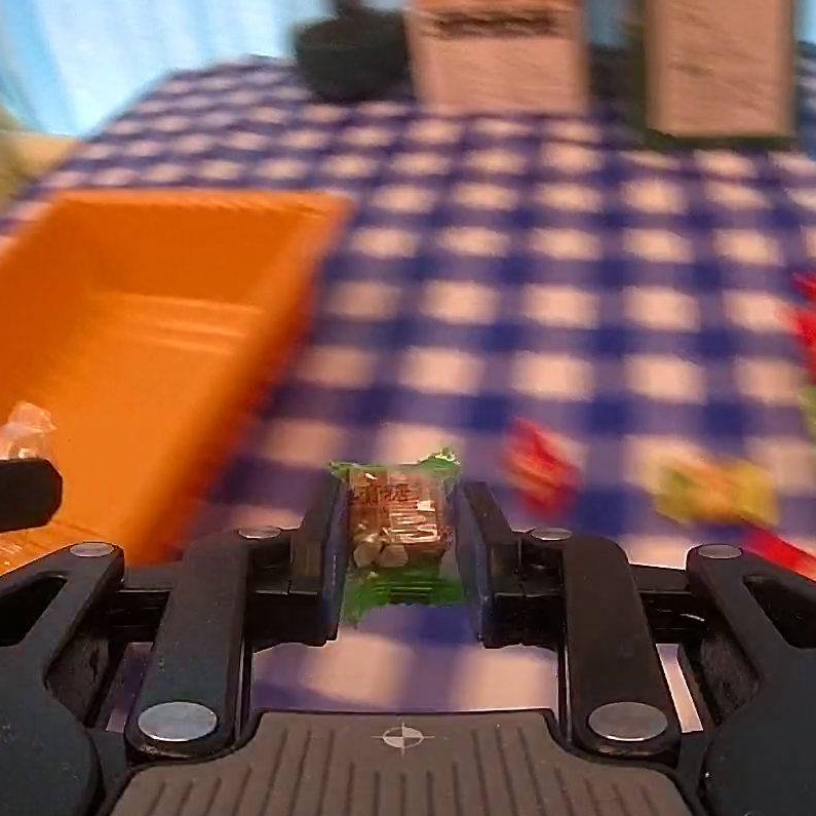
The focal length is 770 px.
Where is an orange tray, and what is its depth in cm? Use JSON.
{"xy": [199, 243], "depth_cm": 44.9}
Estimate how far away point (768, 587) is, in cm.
7.8
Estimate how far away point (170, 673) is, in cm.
6.4
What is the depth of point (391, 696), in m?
0.255
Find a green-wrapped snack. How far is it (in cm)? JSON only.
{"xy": [399, 531], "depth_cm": 13.4}
